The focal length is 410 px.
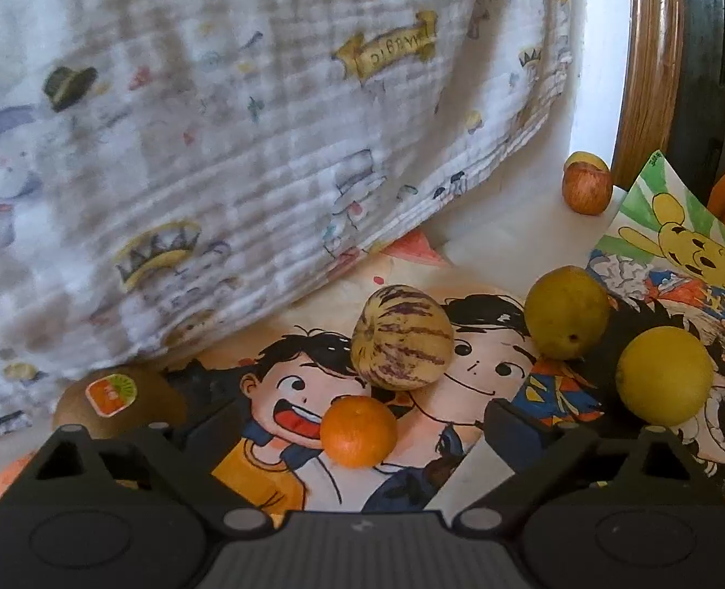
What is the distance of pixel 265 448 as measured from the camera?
6.96 inches

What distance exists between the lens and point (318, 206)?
0.627 ft

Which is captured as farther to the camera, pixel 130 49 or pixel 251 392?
pixel 251 392

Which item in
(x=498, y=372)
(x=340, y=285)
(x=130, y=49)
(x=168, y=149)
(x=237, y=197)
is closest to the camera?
(x=130, y=49)

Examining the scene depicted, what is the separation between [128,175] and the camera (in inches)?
4.70

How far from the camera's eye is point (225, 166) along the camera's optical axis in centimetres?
14.6

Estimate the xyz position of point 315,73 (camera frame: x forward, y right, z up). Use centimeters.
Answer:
(15.1, -2.0, 9.3)

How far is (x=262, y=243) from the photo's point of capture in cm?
17.8

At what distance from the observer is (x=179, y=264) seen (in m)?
0.151

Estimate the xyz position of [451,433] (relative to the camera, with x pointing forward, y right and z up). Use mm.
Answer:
(185, 43, -68)

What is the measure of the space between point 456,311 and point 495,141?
137 mm

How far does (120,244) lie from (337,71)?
115mm

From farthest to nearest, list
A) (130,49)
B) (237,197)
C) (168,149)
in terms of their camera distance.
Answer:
(237,197)
(168,149)
(130,49)

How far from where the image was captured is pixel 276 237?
0.182m

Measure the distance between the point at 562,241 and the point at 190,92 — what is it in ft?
1.168

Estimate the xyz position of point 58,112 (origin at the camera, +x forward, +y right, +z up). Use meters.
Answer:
(0.091, -0.096, 0.058)

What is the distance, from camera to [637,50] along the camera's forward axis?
359 mm

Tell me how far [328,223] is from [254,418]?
10.5 cm

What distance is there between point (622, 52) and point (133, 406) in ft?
2.030

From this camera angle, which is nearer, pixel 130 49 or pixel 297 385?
pixel 130 49

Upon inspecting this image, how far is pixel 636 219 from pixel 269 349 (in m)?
0.440

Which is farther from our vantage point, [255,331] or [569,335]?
[255,331]

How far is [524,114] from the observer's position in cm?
30.3
